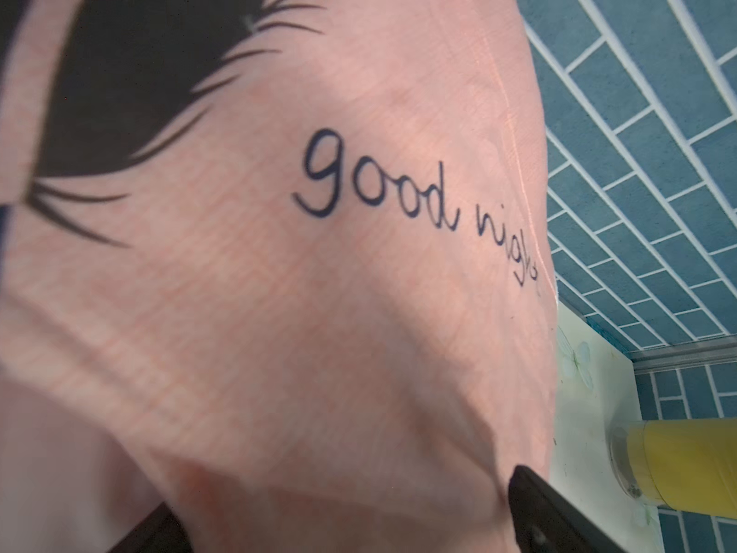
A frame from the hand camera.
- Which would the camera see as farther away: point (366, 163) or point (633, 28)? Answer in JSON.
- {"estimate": "point (633, 28)"}
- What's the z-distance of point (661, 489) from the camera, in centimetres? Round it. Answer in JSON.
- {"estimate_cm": 42}
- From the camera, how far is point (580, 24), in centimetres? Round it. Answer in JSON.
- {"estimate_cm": 29}
